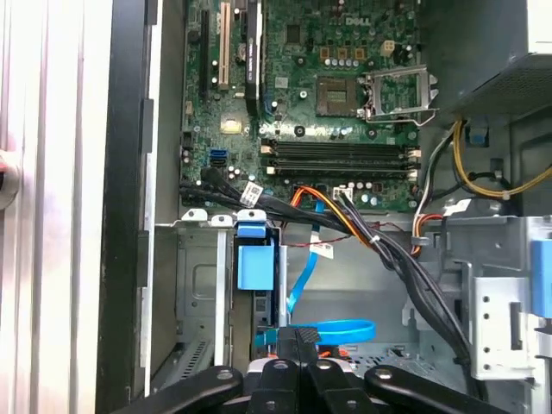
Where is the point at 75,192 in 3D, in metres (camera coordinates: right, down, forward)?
(-0.211, -0.019, 0.361)

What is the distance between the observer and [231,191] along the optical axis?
0.938ft

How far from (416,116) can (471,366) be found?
235mm

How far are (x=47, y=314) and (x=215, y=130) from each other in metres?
0.259

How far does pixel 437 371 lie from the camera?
31.3 cm

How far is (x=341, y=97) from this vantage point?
0.356m

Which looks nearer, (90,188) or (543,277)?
(543,277)

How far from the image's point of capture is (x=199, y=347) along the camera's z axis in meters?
0.323

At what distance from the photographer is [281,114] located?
0.354m

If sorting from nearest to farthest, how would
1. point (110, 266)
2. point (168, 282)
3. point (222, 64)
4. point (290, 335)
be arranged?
point (290, 335) → point (110, 266) → point (168, 282) → point (222, 64)

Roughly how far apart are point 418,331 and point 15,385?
423 mm

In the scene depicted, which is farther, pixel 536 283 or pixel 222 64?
pixel 222 64

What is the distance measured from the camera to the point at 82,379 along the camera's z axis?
1.151ft

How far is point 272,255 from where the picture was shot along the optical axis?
0.683 ft

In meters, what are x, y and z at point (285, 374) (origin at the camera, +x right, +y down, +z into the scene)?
(0.004, 0.054, 0.112)

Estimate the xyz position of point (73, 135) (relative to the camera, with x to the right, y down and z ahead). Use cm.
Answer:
(-21.5, -8.1, 36.5)

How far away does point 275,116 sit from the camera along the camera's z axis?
35.2 centimetres

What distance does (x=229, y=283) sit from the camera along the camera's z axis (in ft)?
0.683

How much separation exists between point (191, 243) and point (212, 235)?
24mm

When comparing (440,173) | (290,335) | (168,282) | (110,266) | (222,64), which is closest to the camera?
(290,335)

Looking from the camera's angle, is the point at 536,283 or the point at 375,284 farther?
the point at 375,284

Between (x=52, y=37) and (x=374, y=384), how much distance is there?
453mm

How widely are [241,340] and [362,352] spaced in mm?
198
